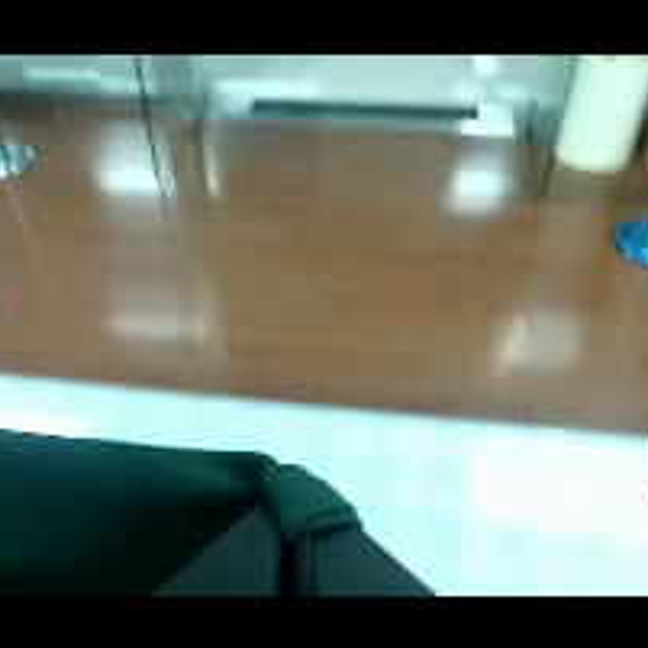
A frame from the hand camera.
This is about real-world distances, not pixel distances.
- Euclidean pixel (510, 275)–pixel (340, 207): 31.2 centimetres
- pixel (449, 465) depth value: 85.2 centimetres
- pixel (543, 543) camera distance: 78.3 centimetres
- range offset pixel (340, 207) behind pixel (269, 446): 39.7 centimetres
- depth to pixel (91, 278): 112.6 centimetres
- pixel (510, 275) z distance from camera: 113.2 centimetres
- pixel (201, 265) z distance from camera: 114.9 centimetres
